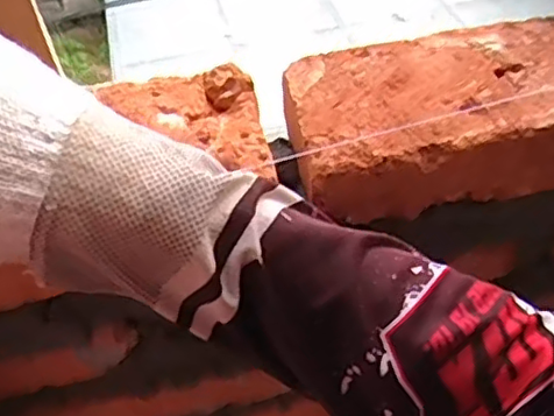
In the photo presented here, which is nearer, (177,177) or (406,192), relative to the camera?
(177,177)

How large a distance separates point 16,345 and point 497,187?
27.6 centimetres

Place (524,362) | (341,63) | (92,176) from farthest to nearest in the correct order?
1. (341,63)
2. (524,362)
3. (92,176)

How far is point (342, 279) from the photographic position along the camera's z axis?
0.895ft

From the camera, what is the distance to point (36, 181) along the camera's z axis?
0.776ft

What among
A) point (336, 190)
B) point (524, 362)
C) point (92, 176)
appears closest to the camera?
point (92, 176)

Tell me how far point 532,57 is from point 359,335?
0.216 meters

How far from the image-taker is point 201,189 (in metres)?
0.251

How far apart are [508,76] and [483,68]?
16 millimetres

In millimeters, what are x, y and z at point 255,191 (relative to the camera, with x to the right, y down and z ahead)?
(-7, -6, 266)

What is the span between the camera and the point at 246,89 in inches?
15.63

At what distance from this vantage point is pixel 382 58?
0.409 metres

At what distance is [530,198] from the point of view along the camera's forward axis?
1.297ft

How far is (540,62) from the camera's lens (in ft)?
1.275

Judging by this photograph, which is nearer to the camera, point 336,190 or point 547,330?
point 547,330

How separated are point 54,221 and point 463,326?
16.3cm

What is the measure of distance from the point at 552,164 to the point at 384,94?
0.101 meters

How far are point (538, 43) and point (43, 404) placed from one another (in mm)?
370

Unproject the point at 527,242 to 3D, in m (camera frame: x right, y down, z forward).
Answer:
(0.163, 0.023, 0.436)

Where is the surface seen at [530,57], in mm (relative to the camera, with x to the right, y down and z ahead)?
(148, -87, 398)

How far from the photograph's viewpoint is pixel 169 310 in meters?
0.279

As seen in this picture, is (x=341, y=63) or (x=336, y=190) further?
(x=341, y=63)

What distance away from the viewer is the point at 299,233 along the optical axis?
0.889 ft
